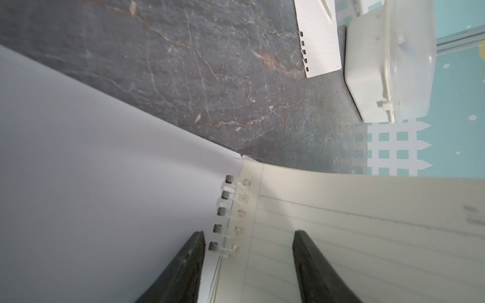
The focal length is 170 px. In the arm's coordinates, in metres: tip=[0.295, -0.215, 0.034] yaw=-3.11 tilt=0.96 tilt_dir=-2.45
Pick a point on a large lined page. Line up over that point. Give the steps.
Large lined page: at (396, 231)
Spot straight below the gripper: (222, 233)
Offset right in the image ≈ 0.032 m
Offset up in the image ≈ 0.013 m
Image right, in the arm's axes = (cos(yaw), sin(yaw)) = (cos(-3.11), sin(-3.11)) = (-1.000, -0.032)
Image up, in the arm's axes = (-sin(yaw), cos(yaw)) = (0.032, -1.000)
Move = offset right * image right + offset up * image up = 0.032 * (-1.000, -0.032) + 0.013 * (0.032, -1.000) = (-0.032, -0.014) m
New position = tip + move = (0.295, -0.215) + (-0.032, -0.014) = (0.263, -0.229) m
Distance to move = sqrt((-0.032)^2 + (-0.014)^2) = 0.035 m
Lined up already (within 0.02 m)? 0.035 >= 0.02, so no
